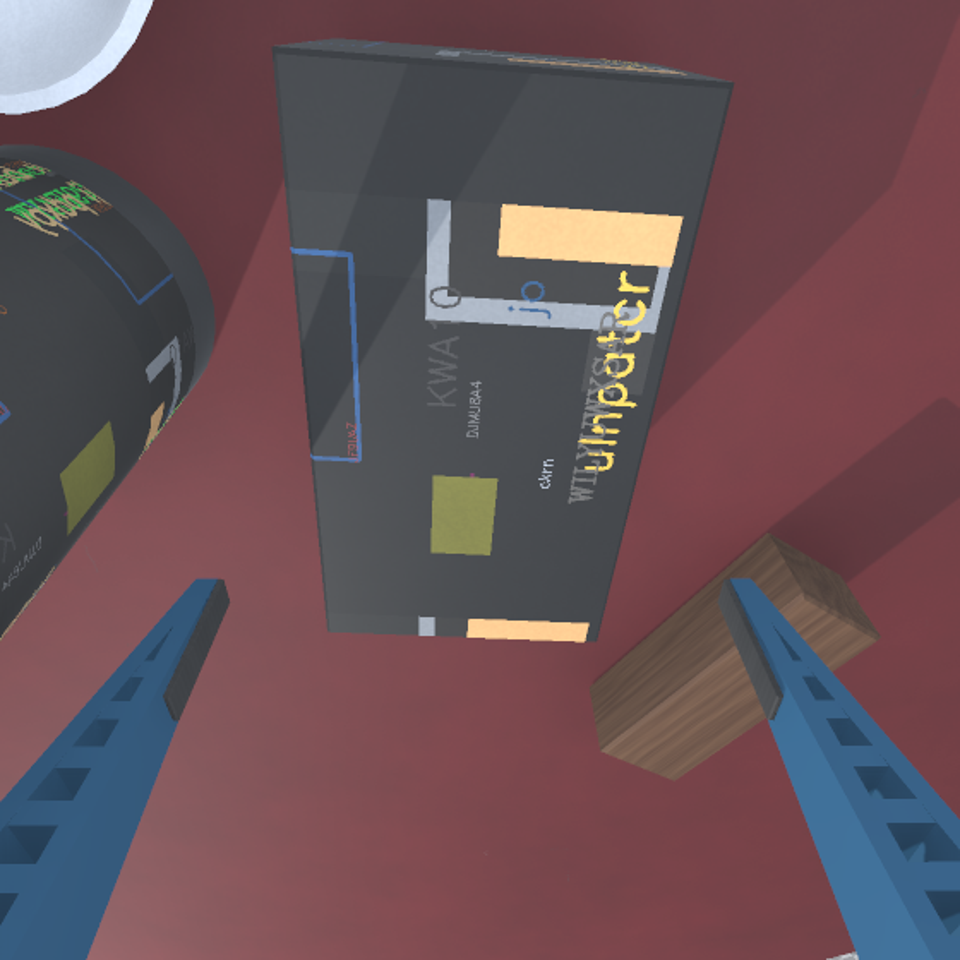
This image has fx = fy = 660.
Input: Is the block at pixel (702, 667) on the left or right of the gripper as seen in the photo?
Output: In this image, the block at pixel (702, 667) sits on the gripper's right.
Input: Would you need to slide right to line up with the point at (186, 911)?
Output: no
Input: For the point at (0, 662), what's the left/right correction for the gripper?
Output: Measured sideways from the fingers, the position of the point at (0, 662) is 6.9 inches to the left.
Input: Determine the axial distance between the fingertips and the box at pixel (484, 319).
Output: The along-axis distance from the fingertips to the box at pixel (484, 319) works out to 0.5 inches.
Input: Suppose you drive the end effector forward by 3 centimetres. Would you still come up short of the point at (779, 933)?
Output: yes
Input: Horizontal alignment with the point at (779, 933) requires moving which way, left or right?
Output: The point at (779, 933) lies to the gripper's right.
